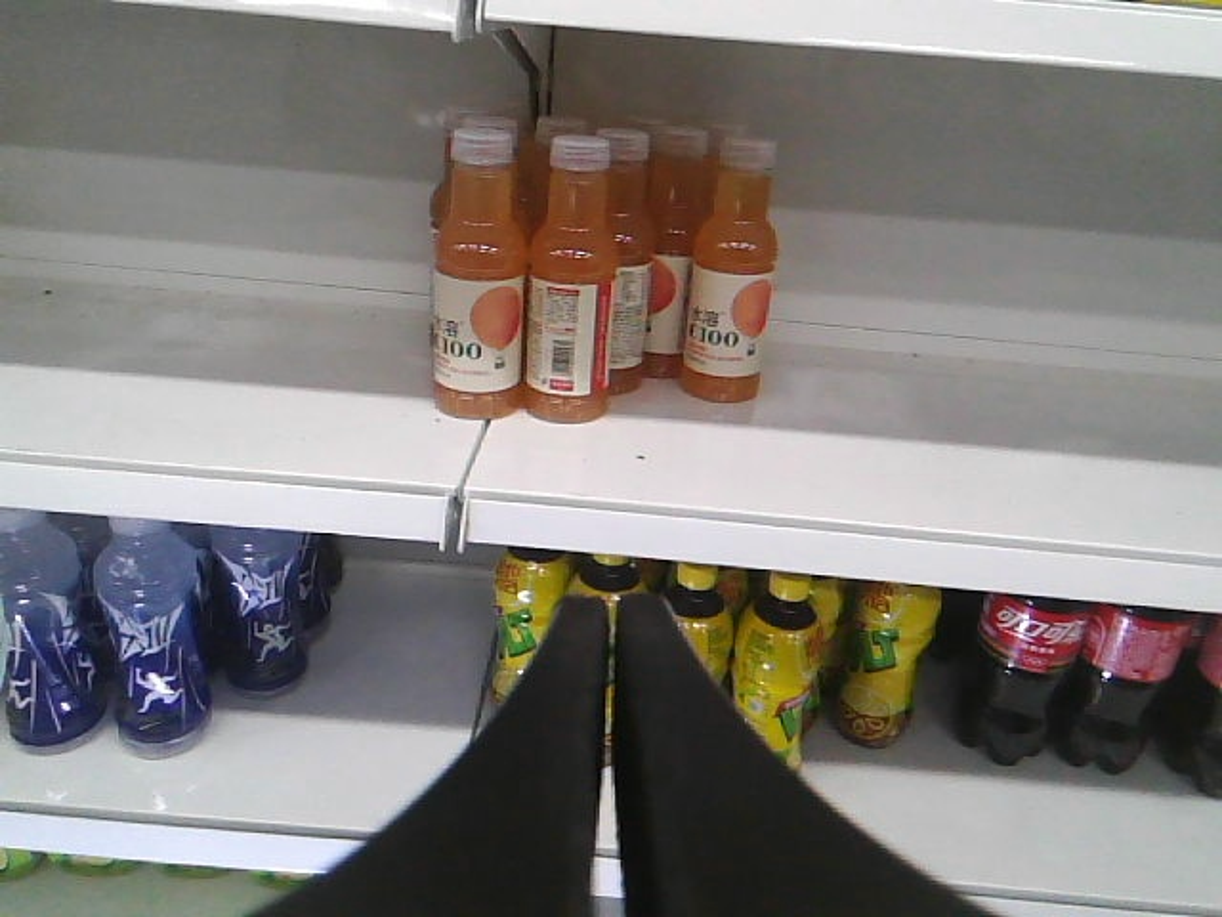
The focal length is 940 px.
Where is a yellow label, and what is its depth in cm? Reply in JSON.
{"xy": [774, 660], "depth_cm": 70.4}
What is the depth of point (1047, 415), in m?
0.770
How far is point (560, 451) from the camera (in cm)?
64.9
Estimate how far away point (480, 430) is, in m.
0.672
